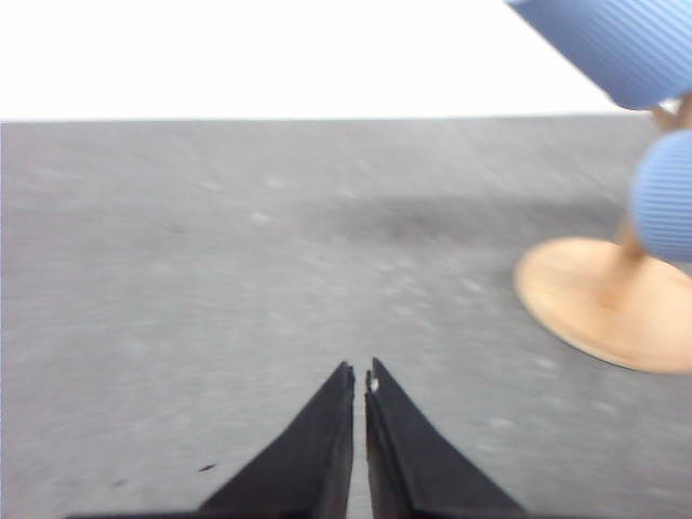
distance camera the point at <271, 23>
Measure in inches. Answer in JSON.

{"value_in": 24.8}

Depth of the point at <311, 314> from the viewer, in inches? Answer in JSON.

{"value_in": 14.8}

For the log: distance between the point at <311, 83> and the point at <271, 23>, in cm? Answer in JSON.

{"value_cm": 9.1}

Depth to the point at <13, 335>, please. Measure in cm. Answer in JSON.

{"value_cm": 34.3}

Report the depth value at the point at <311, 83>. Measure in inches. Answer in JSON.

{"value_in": 26.9}

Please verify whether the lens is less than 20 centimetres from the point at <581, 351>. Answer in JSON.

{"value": false}

